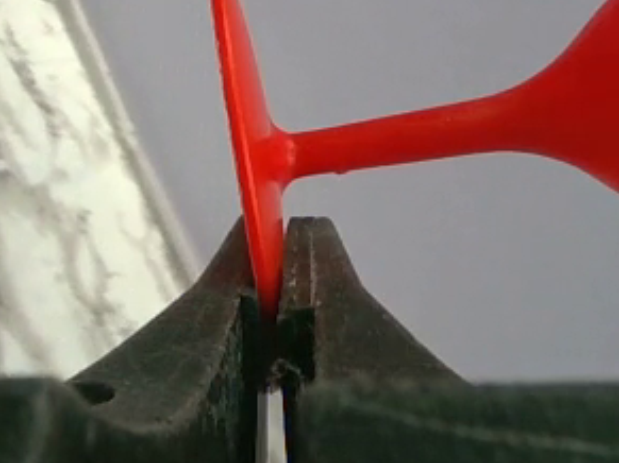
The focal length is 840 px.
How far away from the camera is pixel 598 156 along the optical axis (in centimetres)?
14.0

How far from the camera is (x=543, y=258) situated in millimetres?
662

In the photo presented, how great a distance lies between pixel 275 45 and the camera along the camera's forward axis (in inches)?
27.60

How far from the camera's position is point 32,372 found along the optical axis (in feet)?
1.82

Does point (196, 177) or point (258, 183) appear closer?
point (258, 183)

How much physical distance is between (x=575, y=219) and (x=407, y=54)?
0.18m

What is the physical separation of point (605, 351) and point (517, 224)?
0.389 ft

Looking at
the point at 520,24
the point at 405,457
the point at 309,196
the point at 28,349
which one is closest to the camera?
the point at 405,457

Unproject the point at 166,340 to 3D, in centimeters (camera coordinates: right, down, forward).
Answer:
(-1.5, 1.2, 9.2)

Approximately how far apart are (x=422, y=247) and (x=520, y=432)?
26.31 inches

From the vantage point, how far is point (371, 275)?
28.29 inches

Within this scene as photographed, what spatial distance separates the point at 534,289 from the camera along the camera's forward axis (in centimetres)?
67.1

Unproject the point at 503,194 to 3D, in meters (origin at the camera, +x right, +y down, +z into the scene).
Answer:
(0.153, -0.030, 0.662)

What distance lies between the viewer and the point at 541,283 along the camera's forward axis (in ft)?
2.19

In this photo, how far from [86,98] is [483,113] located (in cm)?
61.8

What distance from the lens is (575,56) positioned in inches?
5.51

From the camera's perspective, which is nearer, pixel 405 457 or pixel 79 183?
pixel 405 457

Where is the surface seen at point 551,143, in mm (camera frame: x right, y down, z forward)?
(41, -15, 142)

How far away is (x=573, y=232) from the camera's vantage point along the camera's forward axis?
64.9 cm

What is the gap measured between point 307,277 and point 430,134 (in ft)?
0.14

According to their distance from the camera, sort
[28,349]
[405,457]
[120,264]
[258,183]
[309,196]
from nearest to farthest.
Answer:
[405,457] < [258,183] < [28,349] < [120,264] < [309,196]

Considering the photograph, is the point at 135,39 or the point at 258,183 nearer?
the point at 258,183

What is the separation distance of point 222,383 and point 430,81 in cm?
60.4
